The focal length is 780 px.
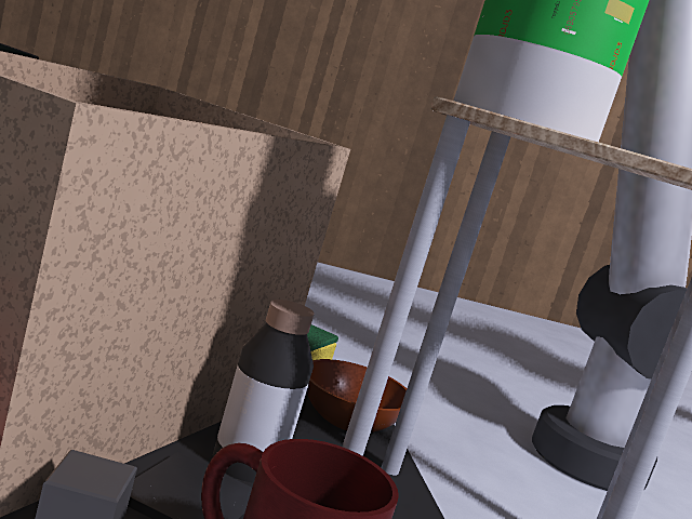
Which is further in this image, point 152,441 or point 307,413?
point 307,413

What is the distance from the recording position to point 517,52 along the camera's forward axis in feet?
1.367

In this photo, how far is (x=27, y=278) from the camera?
1.223 ft

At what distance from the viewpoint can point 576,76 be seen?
0.413 m

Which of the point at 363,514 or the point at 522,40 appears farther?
the point at 522,40

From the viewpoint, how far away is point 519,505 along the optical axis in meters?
0.599

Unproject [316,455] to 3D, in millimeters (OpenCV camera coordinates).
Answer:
(-16, 102, 404)

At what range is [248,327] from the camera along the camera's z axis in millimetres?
575

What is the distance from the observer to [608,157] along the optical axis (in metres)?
0.400

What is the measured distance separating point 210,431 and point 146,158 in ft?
0.784

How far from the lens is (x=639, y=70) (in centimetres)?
62.9

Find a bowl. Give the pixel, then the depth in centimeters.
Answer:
(348, 388), 69.3 centimeters

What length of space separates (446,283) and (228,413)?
17.7 centimetres

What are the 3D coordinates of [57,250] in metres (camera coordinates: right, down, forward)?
(-0.140, -0.004, 0.375)

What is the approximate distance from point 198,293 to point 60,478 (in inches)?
5.88

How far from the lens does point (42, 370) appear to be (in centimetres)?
39.5

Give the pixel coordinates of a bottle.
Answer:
[268,384]

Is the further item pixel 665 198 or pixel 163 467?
pixel 665 198

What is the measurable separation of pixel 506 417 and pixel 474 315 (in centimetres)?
42.2

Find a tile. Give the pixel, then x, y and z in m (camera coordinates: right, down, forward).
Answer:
(182, 491), at (-0.099, 0.140, 0.468)
